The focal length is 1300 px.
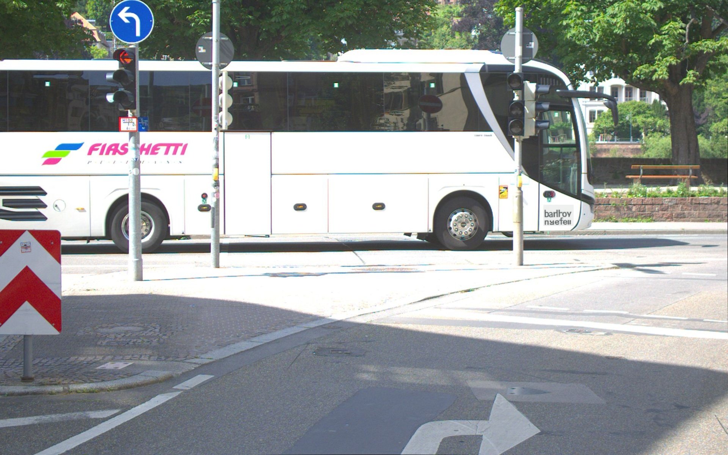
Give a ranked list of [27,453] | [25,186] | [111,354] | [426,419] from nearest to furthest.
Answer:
[27,453] < [426,419] < [111,354] < [25,186]

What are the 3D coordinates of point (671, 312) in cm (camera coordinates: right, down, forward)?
(369, 106, 1548)

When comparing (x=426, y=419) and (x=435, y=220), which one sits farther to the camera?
(x=435, y=220)

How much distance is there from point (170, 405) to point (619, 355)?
4.87m

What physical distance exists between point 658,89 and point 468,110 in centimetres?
2022

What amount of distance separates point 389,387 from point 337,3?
27.0 m

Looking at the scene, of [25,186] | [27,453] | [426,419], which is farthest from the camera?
[25,186]

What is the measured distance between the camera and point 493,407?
9005 millimetres

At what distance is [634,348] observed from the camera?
12.6m

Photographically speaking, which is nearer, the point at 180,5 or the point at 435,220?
the point at 435,220

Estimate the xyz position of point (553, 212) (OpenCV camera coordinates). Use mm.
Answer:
(3644, -201, 24735)

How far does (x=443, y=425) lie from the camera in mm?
8397

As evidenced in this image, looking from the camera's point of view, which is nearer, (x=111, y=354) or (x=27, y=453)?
(x=27, y=453)

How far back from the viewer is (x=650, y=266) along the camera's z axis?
21487 mm

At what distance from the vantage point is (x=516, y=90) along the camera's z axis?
20421 millimetres

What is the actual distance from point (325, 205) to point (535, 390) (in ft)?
47.1

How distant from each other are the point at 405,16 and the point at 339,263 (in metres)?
15.6

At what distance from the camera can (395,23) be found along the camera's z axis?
3601 centimetres

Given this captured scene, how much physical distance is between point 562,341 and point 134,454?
20.2 ft

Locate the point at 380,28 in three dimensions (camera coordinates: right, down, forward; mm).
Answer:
(518, -5396, 36272)

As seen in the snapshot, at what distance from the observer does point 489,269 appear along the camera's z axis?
20243 millimetres

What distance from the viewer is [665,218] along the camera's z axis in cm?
3476

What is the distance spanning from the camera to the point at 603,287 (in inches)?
718
